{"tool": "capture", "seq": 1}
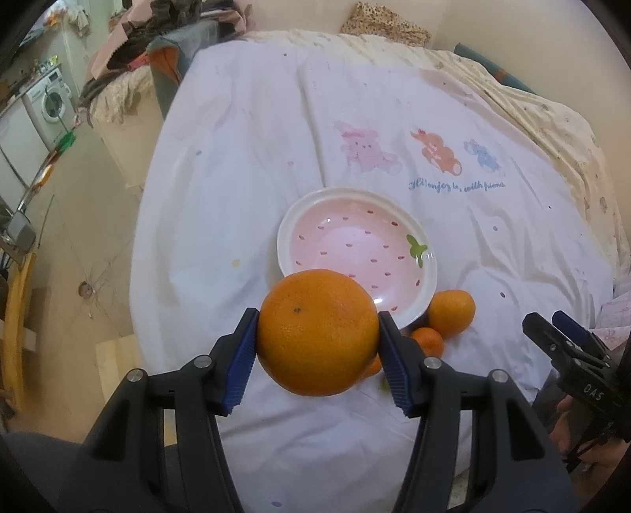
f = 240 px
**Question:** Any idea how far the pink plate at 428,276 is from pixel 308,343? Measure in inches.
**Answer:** 9.2

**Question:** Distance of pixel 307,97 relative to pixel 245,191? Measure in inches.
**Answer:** 11.8

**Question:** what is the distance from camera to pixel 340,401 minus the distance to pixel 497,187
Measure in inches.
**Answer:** -7.8

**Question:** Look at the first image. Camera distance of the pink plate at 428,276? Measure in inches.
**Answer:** 10.9

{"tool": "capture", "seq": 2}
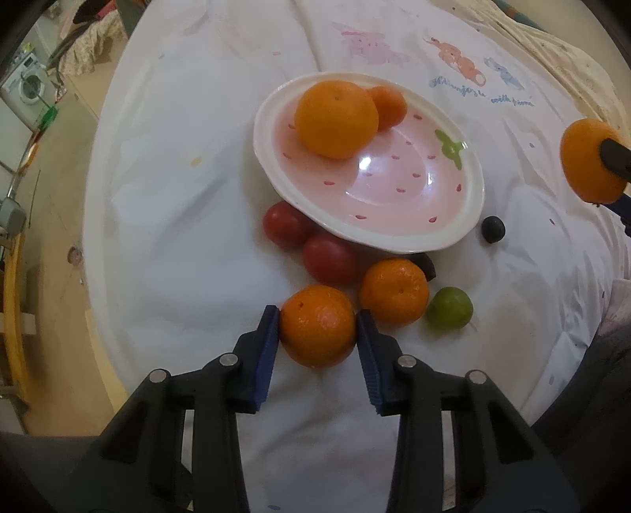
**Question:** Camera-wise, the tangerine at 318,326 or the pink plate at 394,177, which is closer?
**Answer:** tangerine

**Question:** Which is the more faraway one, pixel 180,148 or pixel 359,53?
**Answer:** pixel 359,53

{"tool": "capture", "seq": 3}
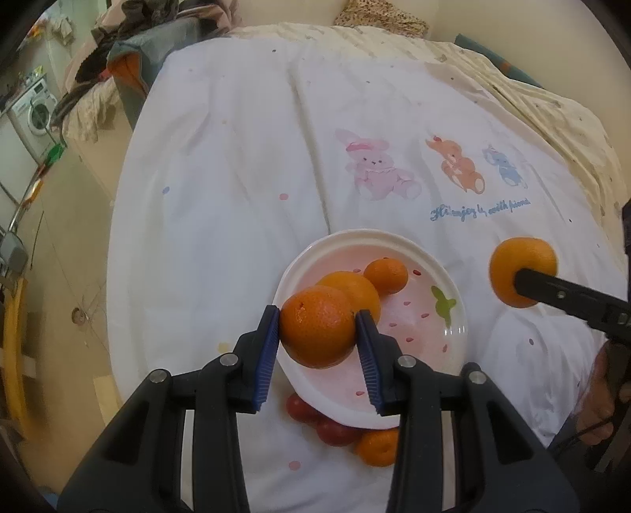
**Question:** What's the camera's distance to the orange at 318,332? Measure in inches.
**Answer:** 4.0

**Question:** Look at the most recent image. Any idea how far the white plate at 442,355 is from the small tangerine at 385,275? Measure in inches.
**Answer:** 4.2

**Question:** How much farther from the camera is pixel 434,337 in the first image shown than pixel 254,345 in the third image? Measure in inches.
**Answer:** 5.4

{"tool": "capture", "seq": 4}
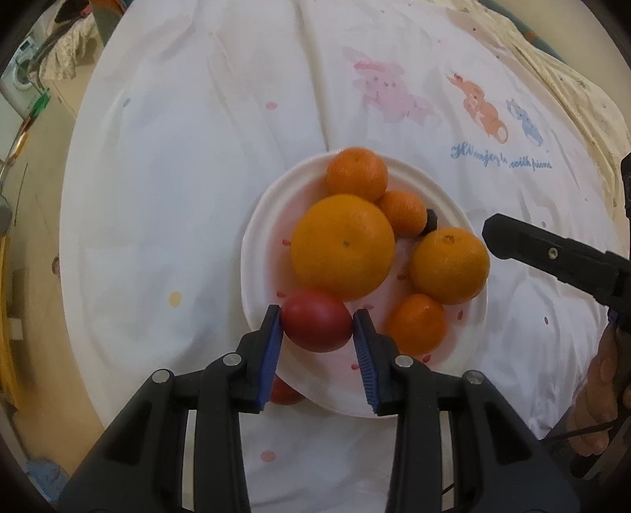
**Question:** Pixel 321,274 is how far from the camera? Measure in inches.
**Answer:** 5.1

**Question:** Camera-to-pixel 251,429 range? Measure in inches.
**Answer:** 4.9

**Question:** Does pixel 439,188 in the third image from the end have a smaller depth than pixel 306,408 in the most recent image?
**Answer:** No.

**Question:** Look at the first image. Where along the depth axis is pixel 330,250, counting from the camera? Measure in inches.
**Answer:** 11.7

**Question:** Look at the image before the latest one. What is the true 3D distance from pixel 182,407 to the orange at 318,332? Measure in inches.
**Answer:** 2.6

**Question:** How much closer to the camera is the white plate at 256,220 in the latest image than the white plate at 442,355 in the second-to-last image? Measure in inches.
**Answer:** 2.5

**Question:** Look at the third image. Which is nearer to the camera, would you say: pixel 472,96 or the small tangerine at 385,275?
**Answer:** small tangerine at 385,275

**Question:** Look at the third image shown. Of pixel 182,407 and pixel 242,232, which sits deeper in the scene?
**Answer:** pixel 242,232

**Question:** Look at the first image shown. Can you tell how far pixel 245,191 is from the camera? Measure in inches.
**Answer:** 12.1

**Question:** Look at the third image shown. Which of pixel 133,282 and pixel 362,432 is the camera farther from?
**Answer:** pixel 133,282

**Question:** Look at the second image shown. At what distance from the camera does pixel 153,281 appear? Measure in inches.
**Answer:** 5.0

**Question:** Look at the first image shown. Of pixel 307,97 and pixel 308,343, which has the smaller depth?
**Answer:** pixel 308,343

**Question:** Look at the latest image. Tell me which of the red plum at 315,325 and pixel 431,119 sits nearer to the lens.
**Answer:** red plum at 315,325

